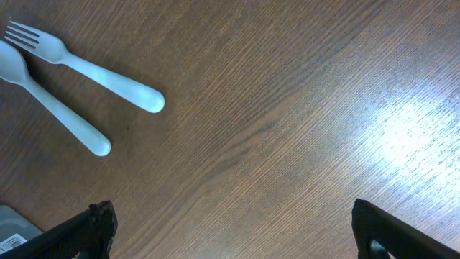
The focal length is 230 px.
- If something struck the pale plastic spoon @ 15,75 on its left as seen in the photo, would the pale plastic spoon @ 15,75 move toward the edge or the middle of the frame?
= the middle
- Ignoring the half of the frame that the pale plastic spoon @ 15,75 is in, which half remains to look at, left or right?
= right
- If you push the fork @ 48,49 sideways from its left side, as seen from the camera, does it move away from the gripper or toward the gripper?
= toward the gripper
